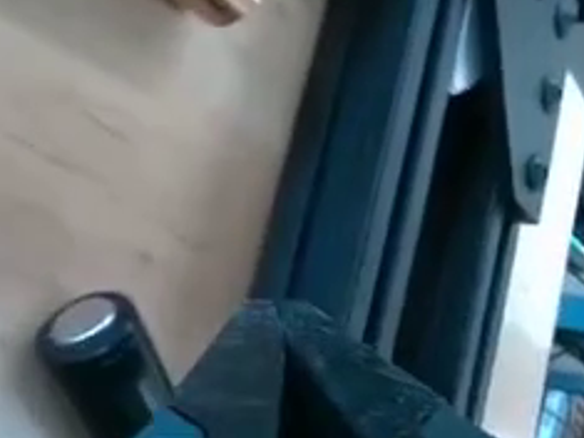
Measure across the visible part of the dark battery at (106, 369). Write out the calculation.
Real span ≈ 1.3 cm
Opposite edges: (67, 394), (151, 341)
Apparent span = sqrt((151 - 67)^2 + (394 - 341)^2) = 99 px
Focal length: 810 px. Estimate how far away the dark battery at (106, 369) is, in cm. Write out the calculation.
Distance from the camera = focal length * real span / apparent span = 810 * 1.3 / 99 = 10.6 cm
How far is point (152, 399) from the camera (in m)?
0.111
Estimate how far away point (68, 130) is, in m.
0.110
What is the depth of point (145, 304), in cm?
12.3
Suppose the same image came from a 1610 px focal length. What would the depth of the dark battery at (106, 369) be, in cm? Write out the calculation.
Distance from the camera = focal length * real span / apparent span = 1610 * 1.3 / 99 = 21.1 cm
